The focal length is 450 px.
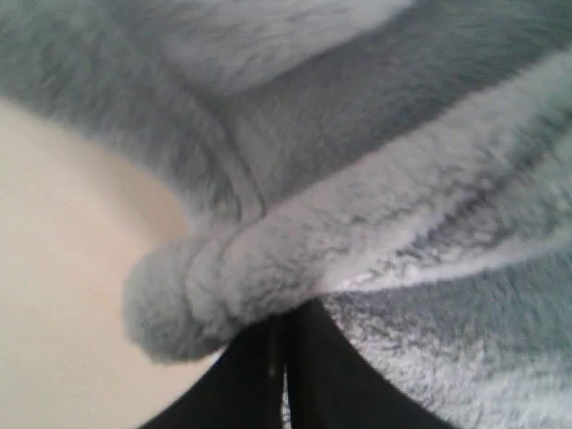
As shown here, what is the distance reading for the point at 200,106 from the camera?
109 mm

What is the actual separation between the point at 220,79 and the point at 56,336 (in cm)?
9.8

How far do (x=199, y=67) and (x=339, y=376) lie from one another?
0.072 meters

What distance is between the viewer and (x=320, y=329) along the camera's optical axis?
0.093 metres

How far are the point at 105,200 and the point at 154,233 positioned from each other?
0.016 metres

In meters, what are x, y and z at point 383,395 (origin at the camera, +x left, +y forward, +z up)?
(-0.015, 0.072, -0.028)

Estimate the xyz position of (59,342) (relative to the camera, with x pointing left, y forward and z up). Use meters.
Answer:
(0.071, 0.147, -0.040)

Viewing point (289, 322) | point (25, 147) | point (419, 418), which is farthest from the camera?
point (25, 147)

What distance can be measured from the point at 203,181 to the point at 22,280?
7.2cm

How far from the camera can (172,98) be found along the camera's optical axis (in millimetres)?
108

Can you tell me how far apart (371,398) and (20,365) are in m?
0.134

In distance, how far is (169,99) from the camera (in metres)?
0.108

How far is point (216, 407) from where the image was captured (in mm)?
66

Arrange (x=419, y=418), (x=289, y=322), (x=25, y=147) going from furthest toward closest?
(x=25, y=147), (x=289, y=322), (x=419, y=418)

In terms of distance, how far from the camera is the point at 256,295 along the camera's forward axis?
0.108 m

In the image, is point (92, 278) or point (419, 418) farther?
point (92, 278)

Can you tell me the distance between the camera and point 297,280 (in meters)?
0.111

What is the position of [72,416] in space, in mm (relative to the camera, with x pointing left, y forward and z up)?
(69, 152, -65)

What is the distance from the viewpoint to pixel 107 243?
128mm

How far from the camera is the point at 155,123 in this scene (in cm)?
11.1

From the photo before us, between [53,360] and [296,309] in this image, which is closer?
[296,309]

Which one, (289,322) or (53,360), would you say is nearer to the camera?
(289,322)
